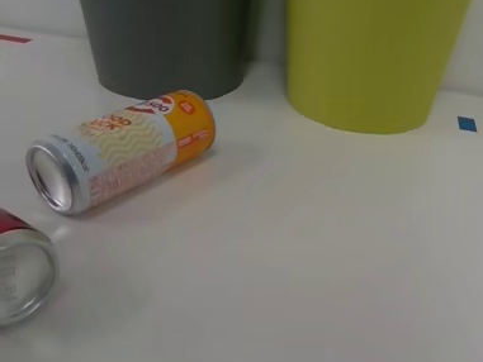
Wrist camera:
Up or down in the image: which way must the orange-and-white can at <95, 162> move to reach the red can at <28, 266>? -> Down
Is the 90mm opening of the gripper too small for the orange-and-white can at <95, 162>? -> No
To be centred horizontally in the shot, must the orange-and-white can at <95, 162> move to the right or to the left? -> Right
